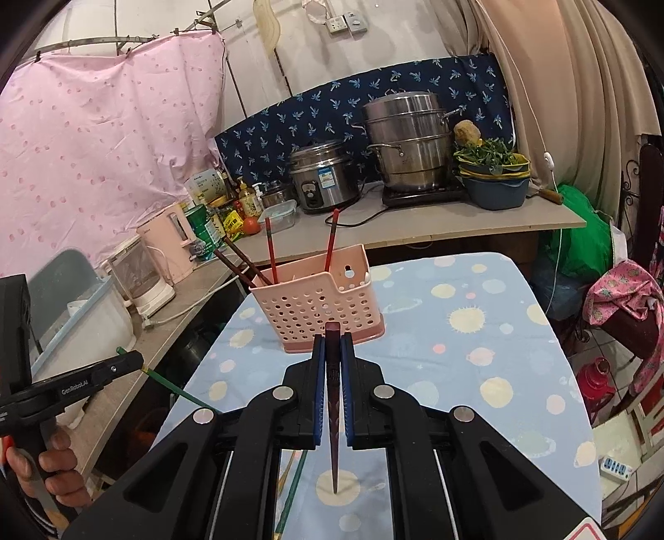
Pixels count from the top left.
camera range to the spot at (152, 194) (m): 0.81
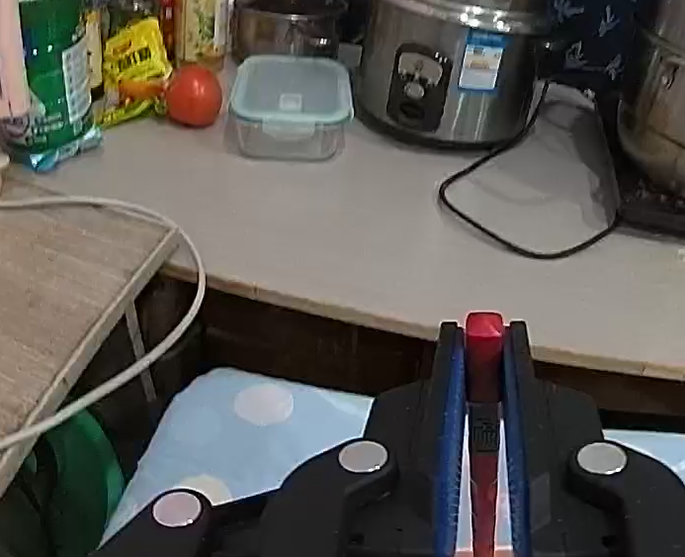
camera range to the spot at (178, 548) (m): 0.06
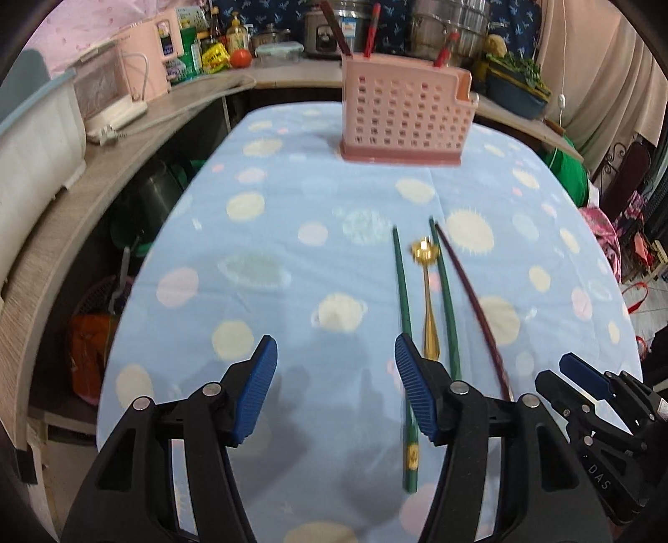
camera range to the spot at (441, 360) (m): 0.18
